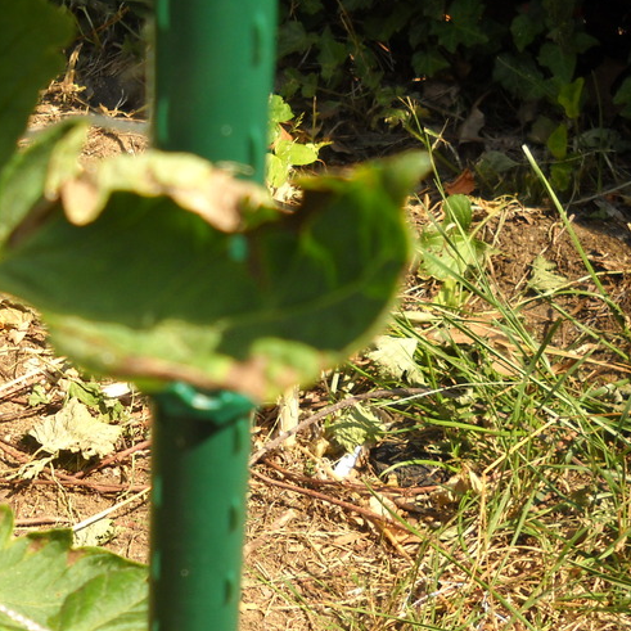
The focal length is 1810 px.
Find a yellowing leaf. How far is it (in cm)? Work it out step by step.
Location: (76, 432)
Opposite edges: (30, 429), (120, 435)
Size in pixels = √((120 - 30)² + (435 - 429)²) = 90 px
Actual size ≈ 3.8 cm
Depth = focal length · actual size / size in pixels = 1810 · 3.8 / 90 = 76.4 cm
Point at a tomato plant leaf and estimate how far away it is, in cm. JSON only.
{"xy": [207, 270], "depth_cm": 24.6}
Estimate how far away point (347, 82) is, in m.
0.99
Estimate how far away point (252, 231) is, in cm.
24.5
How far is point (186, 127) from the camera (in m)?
0.28
